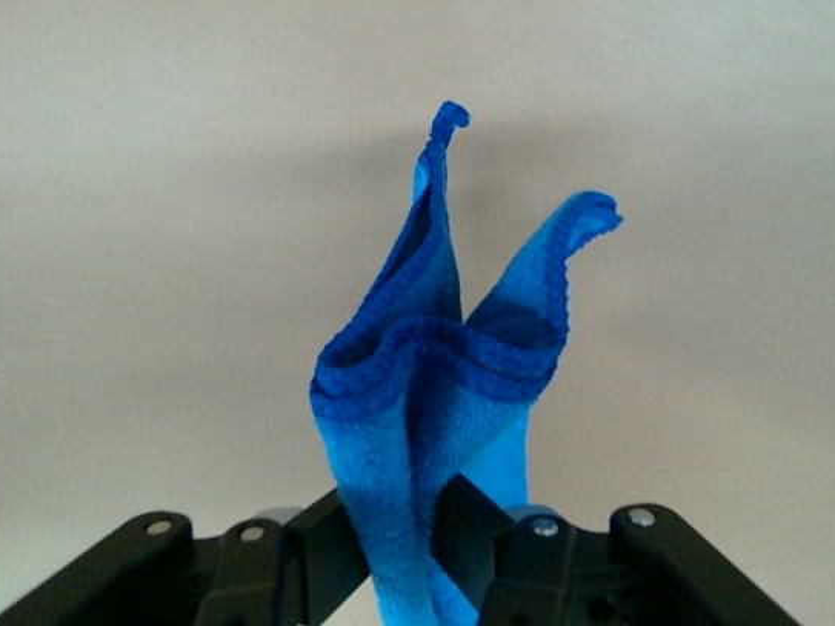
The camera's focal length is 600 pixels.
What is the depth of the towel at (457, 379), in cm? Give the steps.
Physical span ≈ 4.2 cm
Edges: (342, 330), (530, 411)
Span in pixels = √((530 - 342)² + (411 - 330)²) = 205 px
Depth = focal length × physical span / span in pixels = 600 × 4.2 / 205 = 12.3 cm
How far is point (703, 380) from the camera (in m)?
0.38
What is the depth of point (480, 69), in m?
0.36
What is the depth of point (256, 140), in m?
0.41
